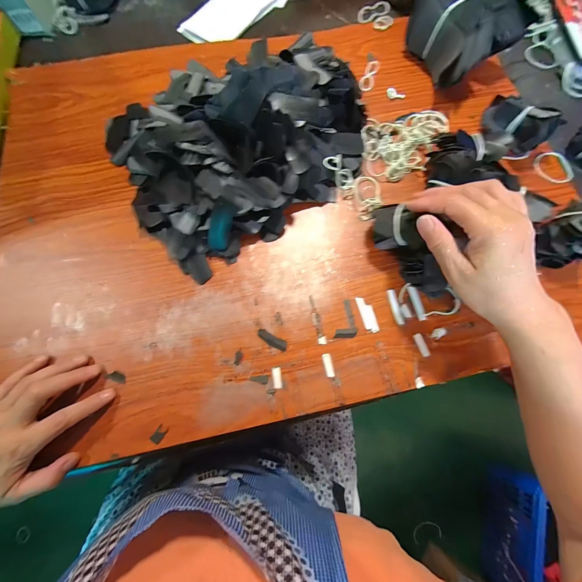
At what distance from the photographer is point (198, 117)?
351 mm

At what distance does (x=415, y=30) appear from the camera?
42.2cm

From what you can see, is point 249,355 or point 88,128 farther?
point 88,128

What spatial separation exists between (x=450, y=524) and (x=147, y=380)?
3.790ft

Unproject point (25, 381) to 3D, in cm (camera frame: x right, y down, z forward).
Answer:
(-27.7, 9.5, 27.1)

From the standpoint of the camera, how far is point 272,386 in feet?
0.994

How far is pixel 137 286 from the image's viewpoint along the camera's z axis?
1.105ft

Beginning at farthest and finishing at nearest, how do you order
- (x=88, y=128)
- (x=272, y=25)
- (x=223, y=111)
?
(x=272, y=25) > (x=88, y=128) > (x=223, y=111)

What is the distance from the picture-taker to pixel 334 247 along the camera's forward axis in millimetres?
354

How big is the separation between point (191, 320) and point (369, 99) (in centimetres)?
43.9

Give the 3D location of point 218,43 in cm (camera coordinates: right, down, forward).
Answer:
(-12.8, -43.9, 46.2)

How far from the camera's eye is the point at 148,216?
34.3 cm

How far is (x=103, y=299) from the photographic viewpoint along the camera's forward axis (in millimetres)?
331

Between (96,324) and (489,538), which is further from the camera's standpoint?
(489,538)

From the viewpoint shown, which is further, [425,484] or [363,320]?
[425,484]

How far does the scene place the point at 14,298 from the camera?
12.69 inches

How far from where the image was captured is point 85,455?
283 millimetres

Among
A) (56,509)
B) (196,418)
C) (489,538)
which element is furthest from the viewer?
(56,509)

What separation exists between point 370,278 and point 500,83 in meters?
0.430

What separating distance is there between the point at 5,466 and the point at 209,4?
758mm

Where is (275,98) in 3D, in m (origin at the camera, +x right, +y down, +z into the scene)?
(-0.019, -0.236, 0.320)

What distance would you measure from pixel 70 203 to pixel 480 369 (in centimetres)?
57.3

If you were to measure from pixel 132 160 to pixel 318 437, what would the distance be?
53.8 cm
